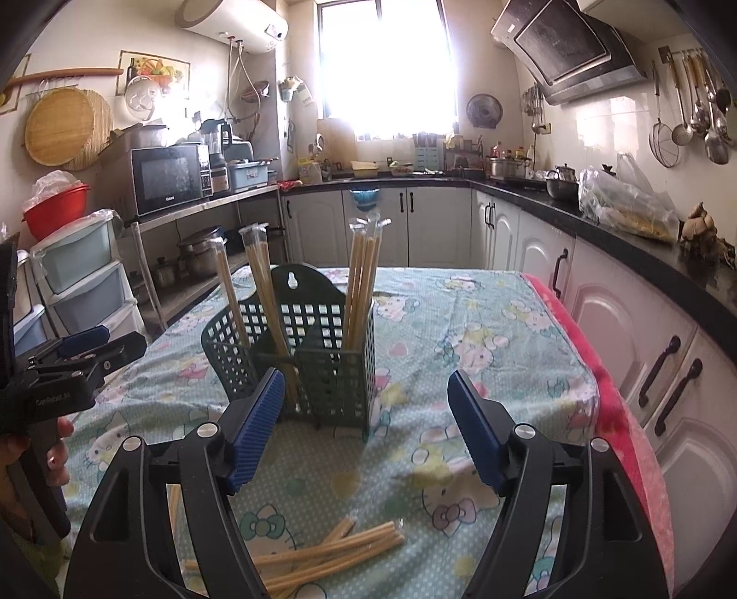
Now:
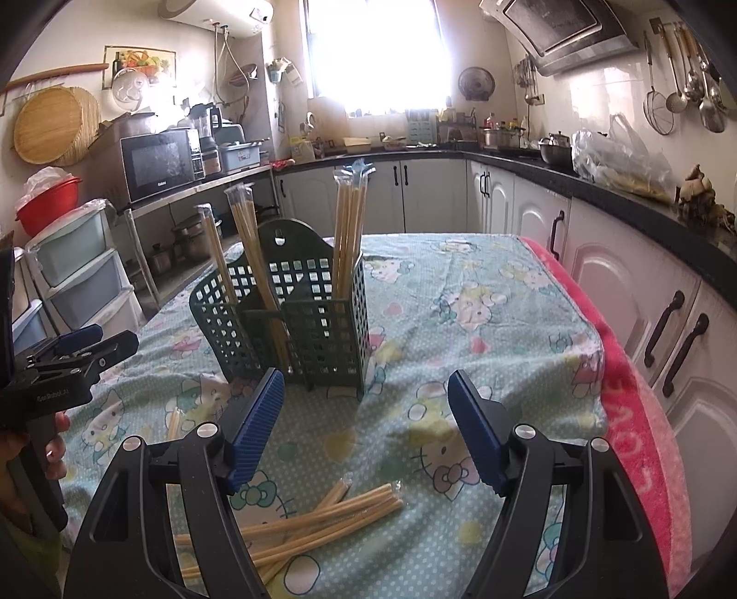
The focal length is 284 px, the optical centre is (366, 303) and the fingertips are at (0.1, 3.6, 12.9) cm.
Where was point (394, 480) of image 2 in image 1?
[396, 517]
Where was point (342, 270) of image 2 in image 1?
[354, 318]
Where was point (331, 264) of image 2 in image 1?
[343, 311]
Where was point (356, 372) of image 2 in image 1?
[362, 415]
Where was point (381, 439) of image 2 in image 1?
[385, 481]
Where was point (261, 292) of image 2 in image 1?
[273, 336]
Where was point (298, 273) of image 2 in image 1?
[310, 317]
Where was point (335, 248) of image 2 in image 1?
[347, 295]
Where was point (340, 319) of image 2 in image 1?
[350, 368]
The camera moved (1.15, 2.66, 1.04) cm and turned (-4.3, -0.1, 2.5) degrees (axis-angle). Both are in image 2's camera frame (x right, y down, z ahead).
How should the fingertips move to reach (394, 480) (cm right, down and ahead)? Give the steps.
In image 1: (396, 517)
Lens distortion: too large to triangulate
Estimated depth ≈ 18.9 cm
Right of the camera ≈ 2.2 cm
Down from the camera ≈ 13.8 cm
From the fingertips = (right, down, depth) - fingertips = (2.2, 13.8, 18.9) - (0.1, 3.6, 12.9) = (2.1, 10.2, 6.0) cm
Between the fingers? no
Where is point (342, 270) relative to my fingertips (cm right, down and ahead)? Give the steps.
In image 1: (354, 318)
Lens distortion: small
With the camera's turn undone = (354, 318) rotated by (4.3, 0.1, -2.5) degrees = (355, 297)
Parallax in y = 297 - 270 = 27 px
Pixels from centre = 297 - 303 = -6 px
Depth = (focal length · move down - pixels from centre · move ahead) / parallax = (284 · 2.66 - (-6) · 1.04) / 27 = (755.44 - (-6.24)) / 27 = 761.68 / 27 = 28.2 cm
Right of the camera = (x - centre x) · depth / focal length = (342 - 366) · 28.2 / 284 = -2.4 cm
Down from the camera = (y - centre y) · depth / focal length = (270 - 303) · 28.2 / 284 = -3.3 cm
From the fingertips = (right, down, depth) - fingertips = (-2.4, -3.3, 28.2) - (0.1, 3.6, 12.9) = (-2.5, -6.9, 15.3) cm
Between the fingers? no
